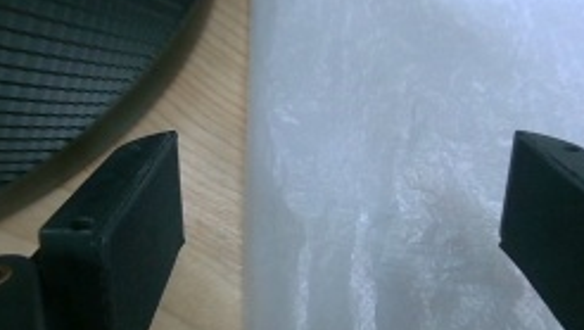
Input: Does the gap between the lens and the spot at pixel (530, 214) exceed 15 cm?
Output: no
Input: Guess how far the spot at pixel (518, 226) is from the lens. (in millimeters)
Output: Around 108 mm.
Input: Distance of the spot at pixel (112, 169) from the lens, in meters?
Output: That's 0.092 m.
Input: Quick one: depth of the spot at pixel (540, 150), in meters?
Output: I'd say 0.096 m.
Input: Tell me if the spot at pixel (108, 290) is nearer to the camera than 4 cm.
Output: no
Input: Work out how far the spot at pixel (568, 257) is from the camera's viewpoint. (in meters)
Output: It's about 0.088 m away.
